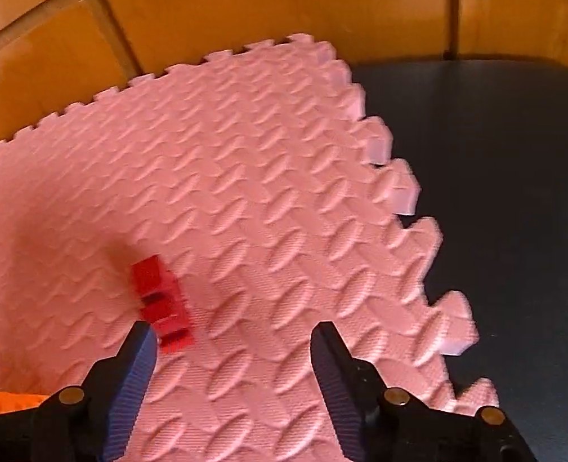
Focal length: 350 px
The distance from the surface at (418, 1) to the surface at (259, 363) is 396 millimeters.
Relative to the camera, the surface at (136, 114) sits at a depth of 294 millimeters.
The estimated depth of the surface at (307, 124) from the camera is 243 millimeters.
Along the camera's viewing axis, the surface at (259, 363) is 152 millimeters out.
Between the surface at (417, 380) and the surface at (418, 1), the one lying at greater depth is the surface at (418, 1).
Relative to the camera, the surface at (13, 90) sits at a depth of 307 millimeters.
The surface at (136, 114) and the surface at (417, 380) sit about 309 millimeters from each other.
